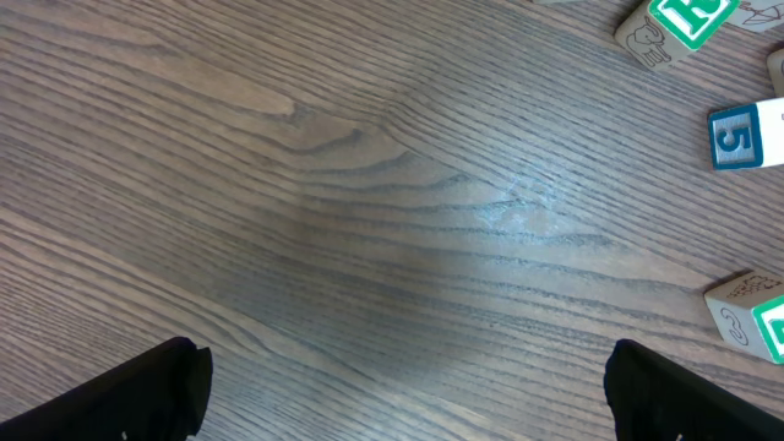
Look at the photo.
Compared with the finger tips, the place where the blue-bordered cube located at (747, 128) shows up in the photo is higher.
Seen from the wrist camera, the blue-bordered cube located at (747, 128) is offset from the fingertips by 166mm right.
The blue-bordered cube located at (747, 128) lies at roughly 183mm from the camera.
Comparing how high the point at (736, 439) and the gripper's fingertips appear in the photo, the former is lower.
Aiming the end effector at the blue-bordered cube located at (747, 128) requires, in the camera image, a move up.
